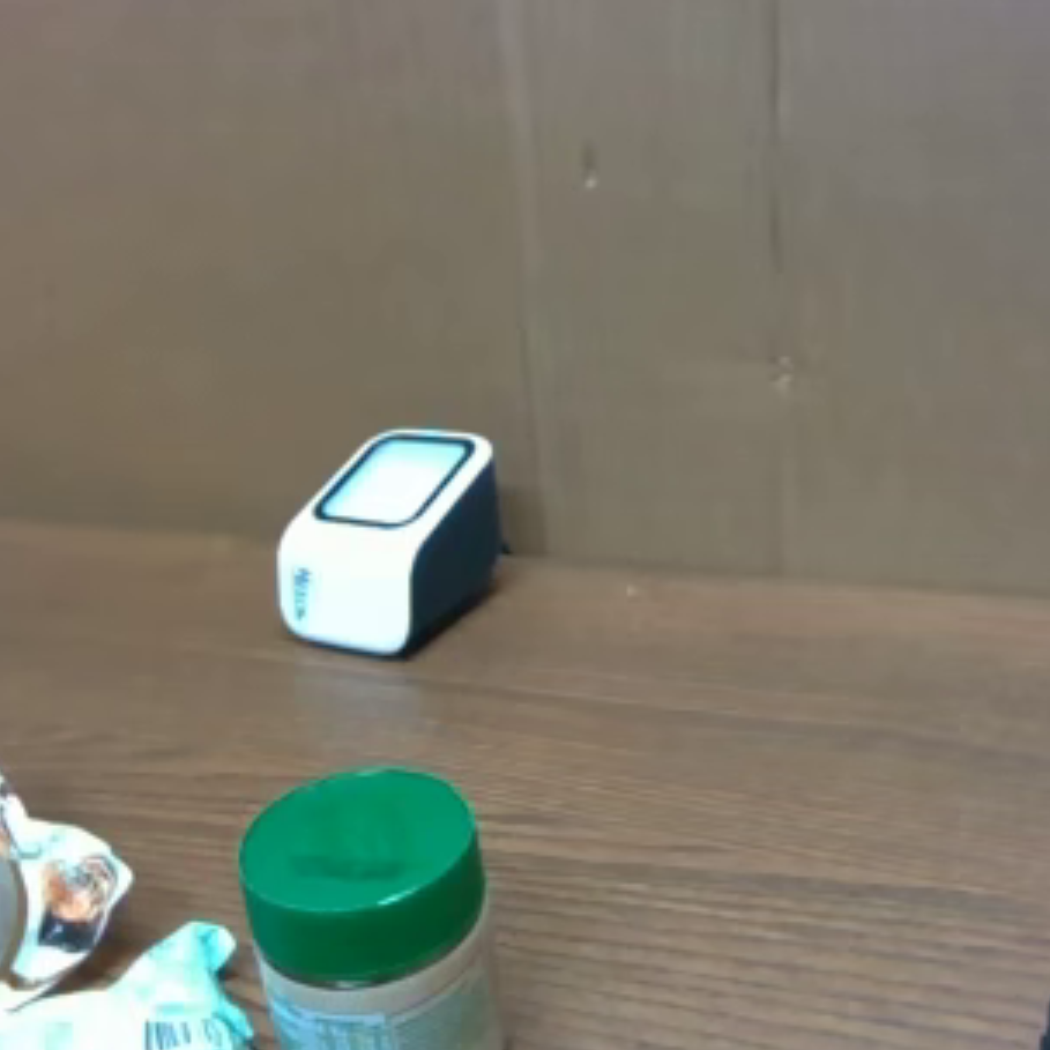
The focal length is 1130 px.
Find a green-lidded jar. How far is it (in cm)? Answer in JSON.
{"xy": [358, 850], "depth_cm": 30.3}
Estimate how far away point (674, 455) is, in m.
0.645
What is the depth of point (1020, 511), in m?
0.575
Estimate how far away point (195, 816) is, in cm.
48.2
